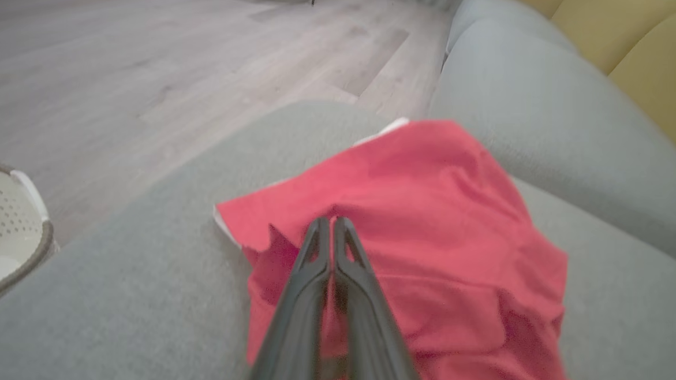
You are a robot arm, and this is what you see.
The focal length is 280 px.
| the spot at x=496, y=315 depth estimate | 108 millimeters |
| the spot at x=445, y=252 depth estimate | 139 millimeters |
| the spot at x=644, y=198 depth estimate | 416 millimeters |
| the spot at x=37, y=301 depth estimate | 126 millimeters |
